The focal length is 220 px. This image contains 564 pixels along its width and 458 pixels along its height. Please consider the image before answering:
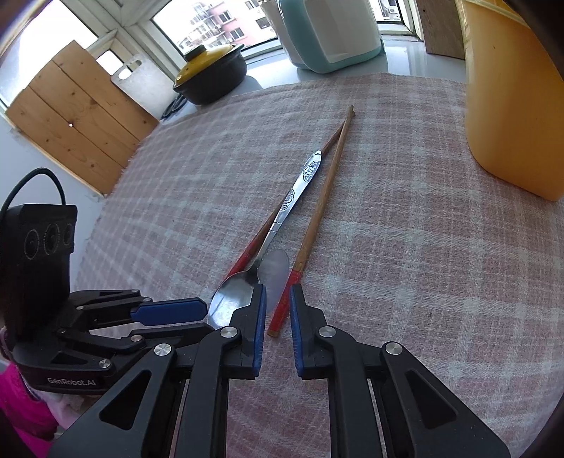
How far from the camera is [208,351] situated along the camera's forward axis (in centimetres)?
6.4

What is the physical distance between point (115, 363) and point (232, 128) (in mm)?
291

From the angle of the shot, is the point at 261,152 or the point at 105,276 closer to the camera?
the point at 261,152

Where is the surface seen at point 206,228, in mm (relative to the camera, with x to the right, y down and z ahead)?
(-70, -5, 205)

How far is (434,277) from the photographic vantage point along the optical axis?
0.105 meters

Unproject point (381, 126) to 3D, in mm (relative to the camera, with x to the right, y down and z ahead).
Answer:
(96, -100, 167)

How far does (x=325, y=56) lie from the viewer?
0.652 feet

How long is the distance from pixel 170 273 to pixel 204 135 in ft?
0.717

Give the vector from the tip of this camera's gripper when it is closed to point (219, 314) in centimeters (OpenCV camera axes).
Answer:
(-4.0, 1.7, 0.4)

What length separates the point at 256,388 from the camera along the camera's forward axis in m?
0.121

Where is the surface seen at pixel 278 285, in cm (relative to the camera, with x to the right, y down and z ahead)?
(0.0, 3.5, 14.5)

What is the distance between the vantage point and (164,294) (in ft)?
0.640

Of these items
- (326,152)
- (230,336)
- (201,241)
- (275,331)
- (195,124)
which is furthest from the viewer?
(195,124)

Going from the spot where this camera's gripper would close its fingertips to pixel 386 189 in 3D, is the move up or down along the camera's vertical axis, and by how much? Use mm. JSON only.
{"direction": "up", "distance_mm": 69}

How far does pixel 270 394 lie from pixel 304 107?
11.04 inches

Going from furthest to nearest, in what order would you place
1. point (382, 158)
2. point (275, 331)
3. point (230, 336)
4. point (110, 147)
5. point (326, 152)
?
point (110, 147), point (326, 152), point (382, 158), point (275, 331), point (230, 336)

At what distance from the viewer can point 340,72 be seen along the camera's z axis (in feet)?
0.778

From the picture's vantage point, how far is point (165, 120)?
0.484m

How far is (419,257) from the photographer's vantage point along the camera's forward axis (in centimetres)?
11.5

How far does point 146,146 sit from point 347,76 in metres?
0.472

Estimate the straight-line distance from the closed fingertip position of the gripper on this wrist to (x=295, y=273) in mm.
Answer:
20

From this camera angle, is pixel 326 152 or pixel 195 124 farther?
pixel 195 124

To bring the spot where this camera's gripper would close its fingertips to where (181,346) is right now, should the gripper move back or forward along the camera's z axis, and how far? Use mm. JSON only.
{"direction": "back", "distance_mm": 23}

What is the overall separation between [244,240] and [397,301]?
0.125 meters

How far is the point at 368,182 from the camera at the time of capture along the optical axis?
0.497 feet

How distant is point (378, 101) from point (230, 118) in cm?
20.9
